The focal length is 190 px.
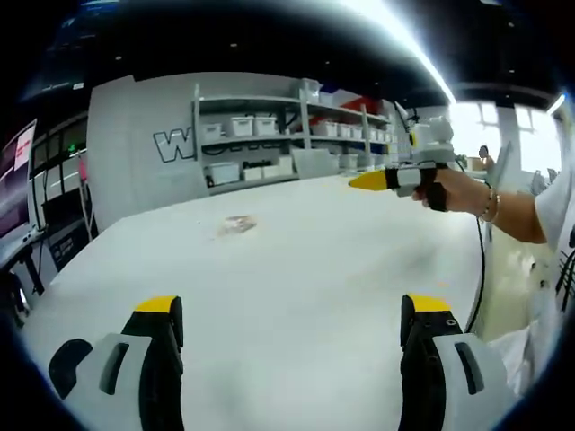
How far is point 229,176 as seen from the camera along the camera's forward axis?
2720mm

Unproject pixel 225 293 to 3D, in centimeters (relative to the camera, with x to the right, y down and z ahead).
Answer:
(-8.3, 9.6, 21.5)

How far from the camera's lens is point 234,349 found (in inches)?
5.18

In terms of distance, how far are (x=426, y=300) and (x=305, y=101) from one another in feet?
11.000

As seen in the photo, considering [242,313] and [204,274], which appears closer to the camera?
[242,313]

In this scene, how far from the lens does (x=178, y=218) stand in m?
0.641

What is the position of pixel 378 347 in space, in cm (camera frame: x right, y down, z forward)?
(7.2, 10.8, 11.7)

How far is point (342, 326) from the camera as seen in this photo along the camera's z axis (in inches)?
5.93

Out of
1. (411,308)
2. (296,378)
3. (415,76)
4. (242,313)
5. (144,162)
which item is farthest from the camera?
(415,76)

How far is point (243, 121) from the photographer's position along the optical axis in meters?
2.376

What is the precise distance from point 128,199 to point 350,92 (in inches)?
213.29

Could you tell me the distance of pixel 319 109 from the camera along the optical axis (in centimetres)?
319.2

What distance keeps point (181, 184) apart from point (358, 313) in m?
1.591

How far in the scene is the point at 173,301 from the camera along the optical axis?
3.54 inches

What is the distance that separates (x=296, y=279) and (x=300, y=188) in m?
0.850

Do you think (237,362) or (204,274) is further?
(204,274)

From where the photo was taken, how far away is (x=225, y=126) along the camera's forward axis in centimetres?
249.4

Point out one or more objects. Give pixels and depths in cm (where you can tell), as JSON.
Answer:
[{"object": "small clear resealable bag", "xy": [235, 224]}, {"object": "white table", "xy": [297, 269], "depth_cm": 26.0}, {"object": "cable", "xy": [483, 267]}, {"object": "bracelet", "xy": [488, 206]}]
